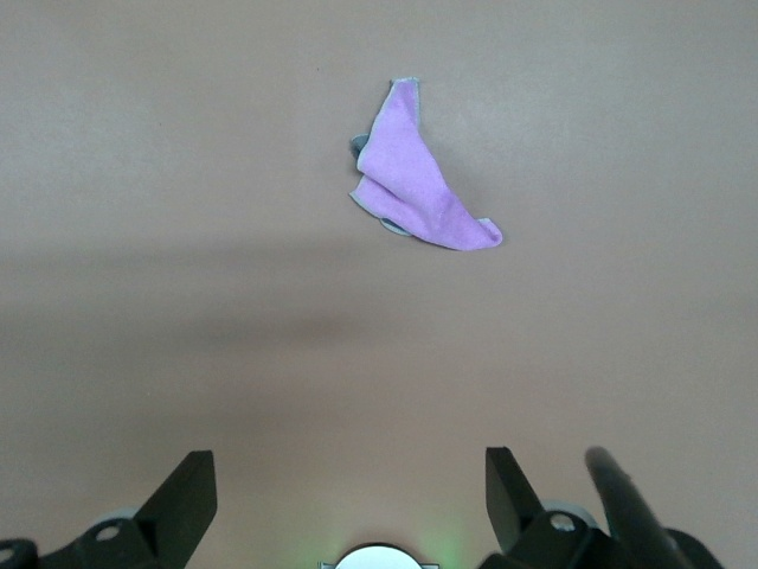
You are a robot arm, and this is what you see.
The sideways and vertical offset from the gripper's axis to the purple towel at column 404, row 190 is 4.1cm right and 12.8cm up.
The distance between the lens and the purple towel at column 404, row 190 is 53.8cm.
